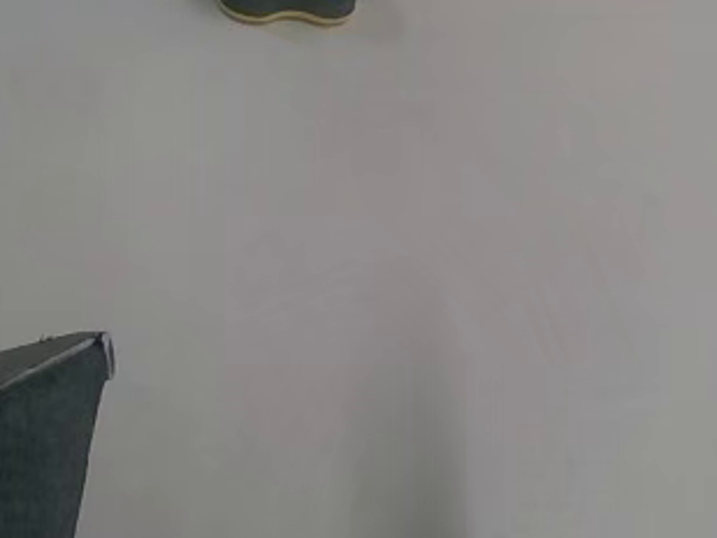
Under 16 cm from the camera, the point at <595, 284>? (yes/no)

no

